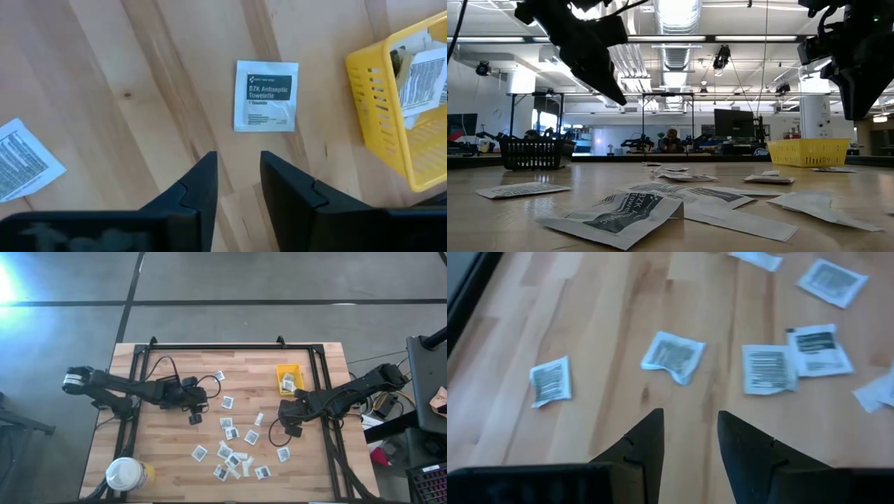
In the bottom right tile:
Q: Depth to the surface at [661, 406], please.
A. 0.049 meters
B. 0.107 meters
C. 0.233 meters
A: C. 0.233 meters
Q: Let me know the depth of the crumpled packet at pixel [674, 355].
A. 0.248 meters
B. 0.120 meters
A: A. 0.248 meters
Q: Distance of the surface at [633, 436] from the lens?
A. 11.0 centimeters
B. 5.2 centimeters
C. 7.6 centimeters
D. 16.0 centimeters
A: C. 7.6 centimeters
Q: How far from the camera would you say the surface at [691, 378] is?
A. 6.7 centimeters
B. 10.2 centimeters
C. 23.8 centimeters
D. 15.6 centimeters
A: C. 23.8 centimeters
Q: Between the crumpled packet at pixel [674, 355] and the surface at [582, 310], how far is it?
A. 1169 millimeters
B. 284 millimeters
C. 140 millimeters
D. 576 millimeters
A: C. 140 millimeters
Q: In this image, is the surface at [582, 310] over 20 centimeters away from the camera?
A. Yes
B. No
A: A. Yes
